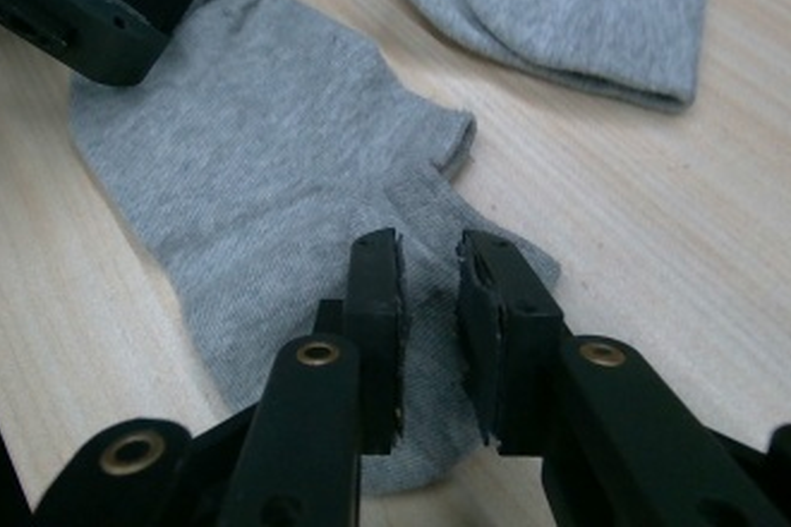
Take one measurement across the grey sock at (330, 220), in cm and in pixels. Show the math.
Real size ≈ 7.7 cm
Opposite edges: (182, 307), (470, 139)
Apparent size = √((470 − 182)² + (307 − 139)²) = 333 px
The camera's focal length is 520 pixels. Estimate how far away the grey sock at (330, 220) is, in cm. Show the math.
Distance = focal length × real size / apparent size = 520 × 7.7 / 333 = 12.0 cm
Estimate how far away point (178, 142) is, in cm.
13.7
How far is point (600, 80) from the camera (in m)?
0.135
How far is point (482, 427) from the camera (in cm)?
7.8
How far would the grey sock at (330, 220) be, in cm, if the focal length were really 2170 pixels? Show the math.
Distance = focal length × real size / apparent size = 2170 × 7.7 / 333 = 50.2 cm
